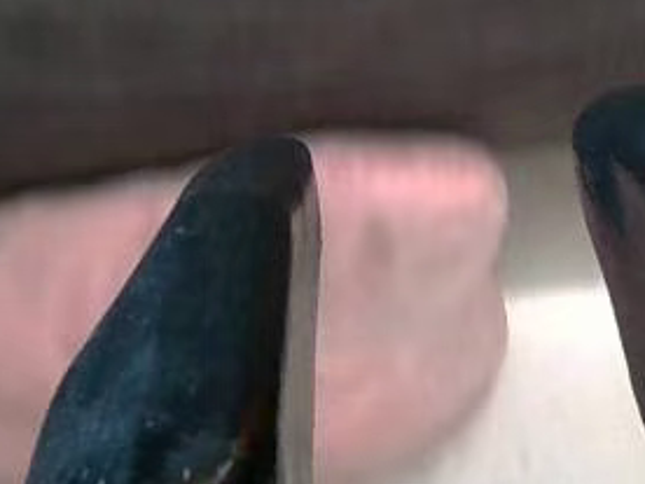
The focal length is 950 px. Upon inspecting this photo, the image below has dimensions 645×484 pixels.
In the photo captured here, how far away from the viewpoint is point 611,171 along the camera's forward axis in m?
0.084

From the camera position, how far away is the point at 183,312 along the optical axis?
2.57 inches

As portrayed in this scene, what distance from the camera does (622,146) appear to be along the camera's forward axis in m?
0.081

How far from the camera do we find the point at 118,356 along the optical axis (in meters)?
0.063

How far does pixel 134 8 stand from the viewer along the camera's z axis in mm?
337

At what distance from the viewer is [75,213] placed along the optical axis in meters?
0.404

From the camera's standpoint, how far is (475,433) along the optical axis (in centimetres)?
61.8

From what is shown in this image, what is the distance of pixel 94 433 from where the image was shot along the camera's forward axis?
2.36 inches
